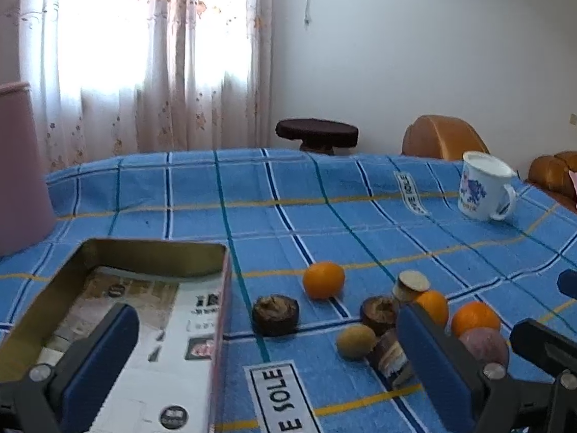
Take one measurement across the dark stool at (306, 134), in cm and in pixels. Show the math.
True size ≈ 58.8 cm
Edges: (275, 130), (357, 141)
Apparent size = sqrt((357 - 275)^2 + (141 - 130)^2) = 83 px
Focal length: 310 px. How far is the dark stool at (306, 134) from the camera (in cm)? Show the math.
Distance from the camera = focal length * true size / apparent size = 310 * 58.8 / 83 = 219.6 cm
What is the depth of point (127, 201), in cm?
42.6
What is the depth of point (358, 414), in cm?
16.7
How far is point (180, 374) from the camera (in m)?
0.194
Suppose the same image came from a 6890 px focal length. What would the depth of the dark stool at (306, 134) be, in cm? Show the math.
Distance from the camera = focal length * true size / apparent size = 6890 * 58.8 / 83 = 4881.1 cm
